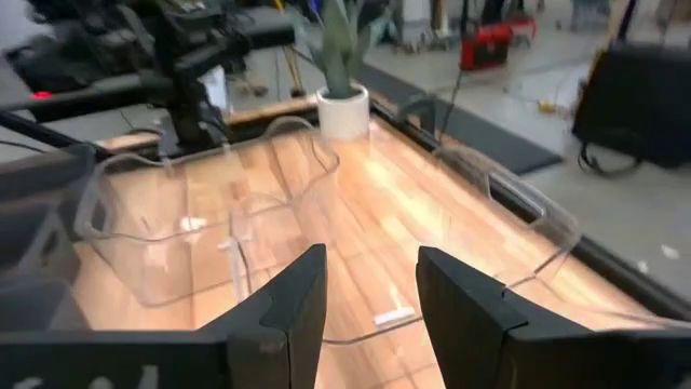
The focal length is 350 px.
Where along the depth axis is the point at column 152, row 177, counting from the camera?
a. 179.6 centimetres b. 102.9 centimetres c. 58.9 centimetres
c
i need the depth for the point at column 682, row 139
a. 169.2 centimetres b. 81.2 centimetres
a
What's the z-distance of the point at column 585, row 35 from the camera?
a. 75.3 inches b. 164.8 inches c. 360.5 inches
b
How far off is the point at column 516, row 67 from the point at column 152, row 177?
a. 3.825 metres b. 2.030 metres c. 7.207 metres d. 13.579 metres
a
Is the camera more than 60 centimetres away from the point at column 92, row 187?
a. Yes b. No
b
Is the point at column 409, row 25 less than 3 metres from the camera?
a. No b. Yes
a
